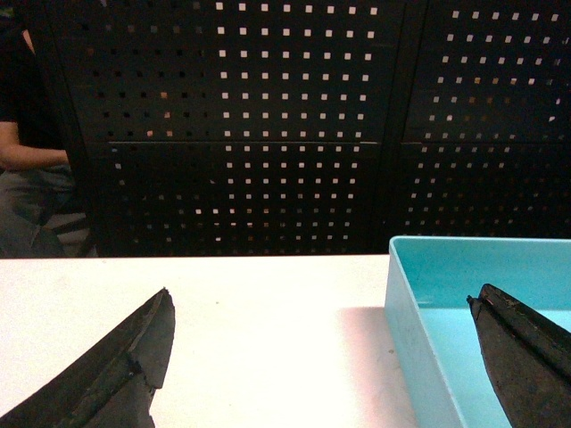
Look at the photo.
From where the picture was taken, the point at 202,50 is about 616 mm away.
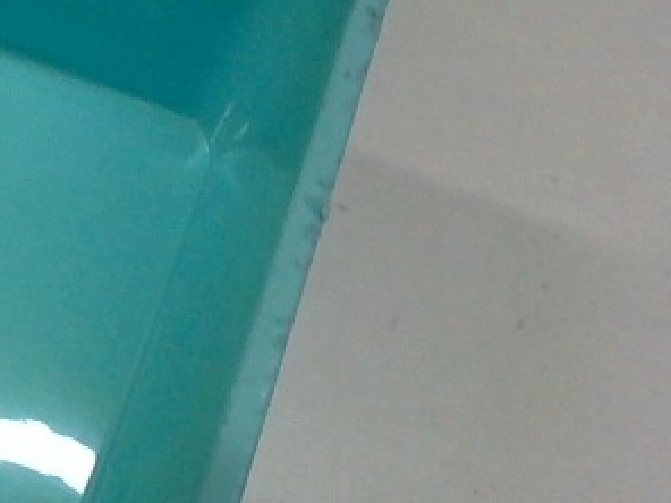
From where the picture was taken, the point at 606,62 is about 246 mm away.
